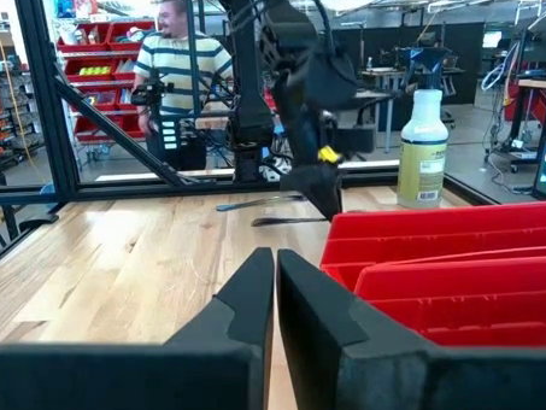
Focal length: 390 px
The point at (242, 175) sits 29.9 inches from the camera.
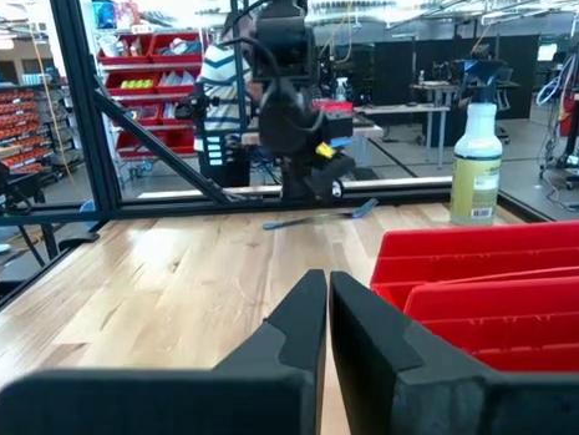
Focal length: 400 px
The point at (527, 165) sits 175.0 inches from the camera.
